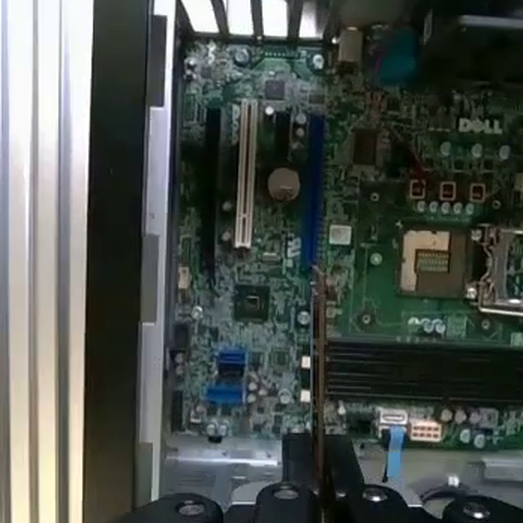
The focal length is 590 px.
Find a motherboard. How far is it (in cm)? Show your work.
Location: (349, 183)
Opposite edges: (370, 437), (383, 88)
Size in pixels = sqrt((383 - 370)^2 + (437 - 88)^2) = 349 px
Physical size ≈ 21.4 cm
Depth = focal length * physical size / size in pixels = 590 * 21.4 / 349 = 36.2 cm
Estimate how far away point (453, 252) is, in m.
0.36
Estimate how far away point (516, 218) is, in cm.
36.1
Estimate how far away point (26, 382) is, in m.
0.39
